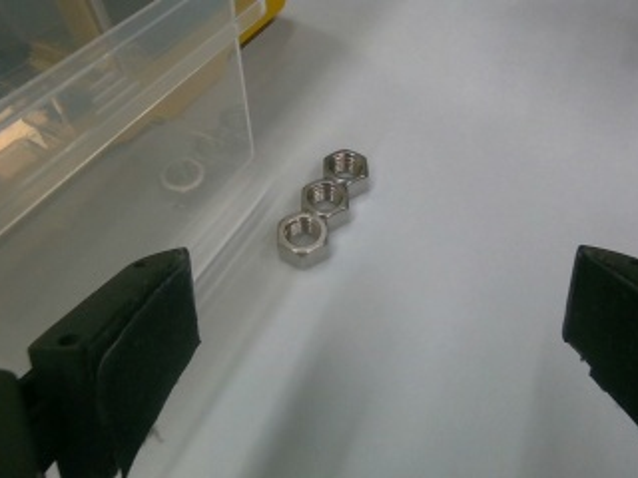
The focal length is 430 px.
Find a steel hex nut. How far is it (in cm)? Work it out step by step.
Position in the image: (304, 230)
Endpoints: (303, 212), (303, 267)
Apparent span = 267 - 212 = 55 px
Real span ≈ 2.4 cm
Distance from the camera = focal length * real span / apparent span = 430 * 2.4 / 55 = 18.8 cm
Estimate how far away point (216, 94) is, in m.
0.241
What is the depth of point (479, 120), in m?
0.239
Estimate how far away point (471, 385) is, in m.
0.157
